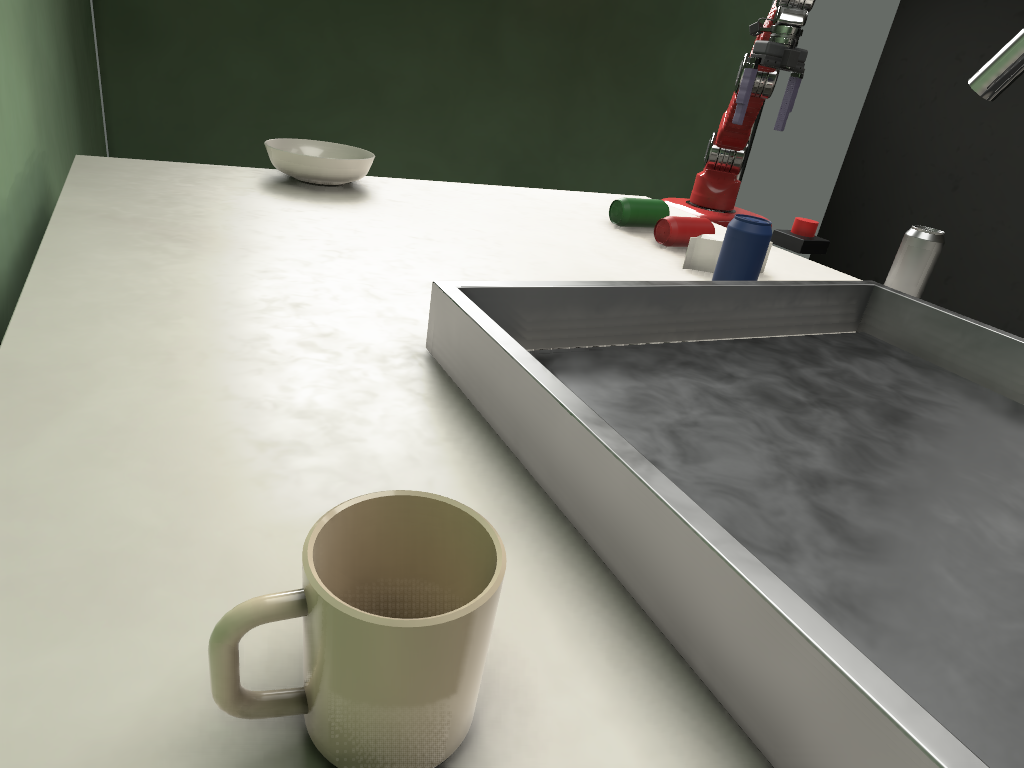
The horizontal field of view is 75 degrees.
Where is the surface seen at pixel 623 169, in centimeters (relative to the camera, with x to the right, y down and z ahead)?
(72.3, -139.0, 429.3)

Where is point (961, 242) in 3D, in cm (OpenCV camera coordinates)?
(223.0, -70.2, 328.6)

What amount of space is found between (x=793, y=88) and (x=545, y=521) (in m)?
1.500

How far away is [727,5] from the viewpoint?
408.7 cm

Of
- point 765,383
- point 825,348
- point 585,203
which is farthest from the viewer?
point 585,203

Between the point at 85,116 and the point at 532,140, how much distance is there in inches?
94.15

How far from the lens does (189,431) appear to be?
0.498m

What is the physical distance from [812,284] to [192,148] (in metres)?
3.142

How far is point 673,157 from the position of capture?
442.3 cm

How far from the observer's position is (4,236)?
2.850 ft

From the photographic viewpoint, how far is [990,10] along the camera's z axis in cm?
310.1

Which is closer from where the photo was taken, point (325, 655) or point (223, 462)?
point (325, 655)

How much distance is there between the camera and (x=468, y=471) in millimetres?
506

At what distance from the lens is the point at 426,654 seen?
0.249 m

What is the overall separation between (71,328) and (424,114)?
3.276 metres

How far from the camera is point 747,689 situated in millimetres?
329

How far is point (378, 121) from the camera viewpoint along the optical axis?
3.490 m

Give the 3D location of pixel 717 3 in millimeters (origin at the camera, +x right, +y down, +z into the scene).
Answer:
(1257, -2327, 4051)

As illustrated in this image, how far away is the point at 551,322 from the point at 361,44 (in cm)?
312.4

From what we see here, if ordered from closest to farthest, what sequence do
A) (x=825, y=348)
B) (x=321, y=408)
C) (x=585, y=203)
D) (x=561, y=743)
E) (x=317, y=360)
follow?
(x=561, y=743), (x=321, y=408), (x=317, y=360), (x=825, y=348), (x=585, y=203)

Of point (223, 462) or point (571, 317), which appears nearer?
point (223, 462)

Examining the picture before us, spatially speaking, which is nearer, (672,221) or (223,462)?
(223,462)

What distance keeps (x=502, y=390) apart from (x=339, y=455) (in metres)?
0.140
